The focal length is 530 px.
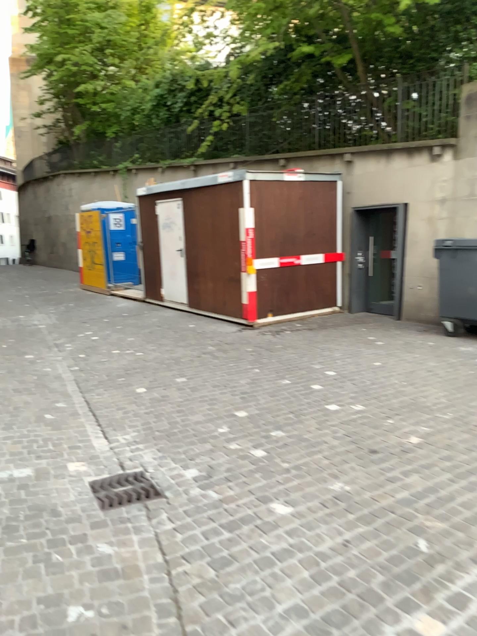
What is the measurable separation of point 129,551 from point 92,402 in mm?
2505

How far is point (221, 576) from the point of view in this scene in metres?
2.38

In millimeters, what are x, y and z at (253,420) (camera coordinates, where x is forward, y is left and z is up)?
(4402, -116, -865)

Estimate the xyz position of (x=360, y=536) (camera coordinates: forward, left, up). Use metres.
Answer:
(2.64, -0.60, -1.10)

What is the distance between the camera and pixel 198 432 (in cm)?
420

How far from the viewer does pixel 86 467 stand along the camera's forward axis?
3.61 m

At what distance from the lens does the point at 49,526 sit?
2.80m

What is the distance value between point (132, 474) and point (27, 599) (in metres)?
1.31

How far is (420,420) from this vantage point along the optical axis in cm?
422

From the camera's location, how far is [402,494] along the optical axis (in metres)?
3.05

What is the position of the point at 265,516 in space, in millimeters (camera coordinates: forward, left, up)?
(2883, -144, -1096)

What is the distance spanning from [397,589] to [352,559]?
26cm

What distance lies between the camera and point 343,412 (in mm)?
4484

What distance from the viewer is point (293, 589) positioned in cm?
229

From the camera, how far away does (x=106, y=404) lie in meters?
4.86

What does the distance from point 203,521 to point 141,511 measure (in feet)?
1.26
